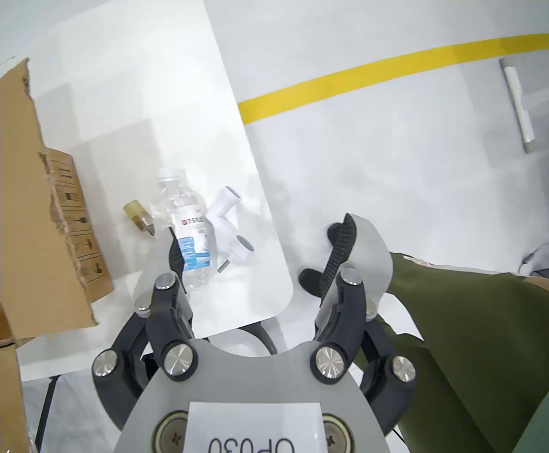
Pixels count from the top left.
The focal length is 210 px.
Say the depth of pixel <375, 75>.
875 mm
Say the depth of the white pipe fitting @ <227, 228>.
316 mm
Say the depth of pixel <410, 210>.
919 mm
